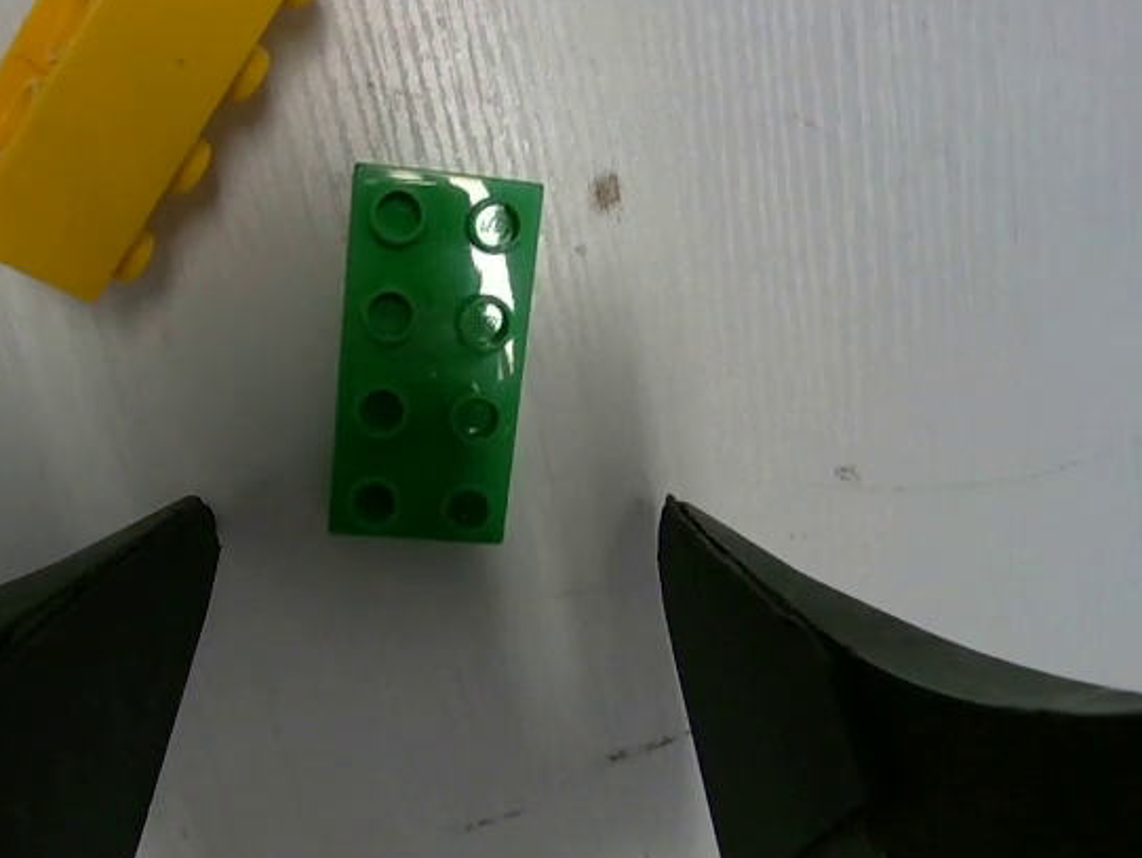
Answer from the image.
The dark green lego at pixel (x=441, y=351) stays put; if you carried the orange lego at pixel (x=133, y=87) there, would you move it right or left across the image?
right
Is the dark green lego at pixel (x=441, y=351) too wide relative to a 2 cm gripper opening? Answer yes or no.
yes
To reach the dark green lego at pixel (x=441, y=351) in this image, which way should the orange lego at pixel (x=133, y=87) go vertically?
down
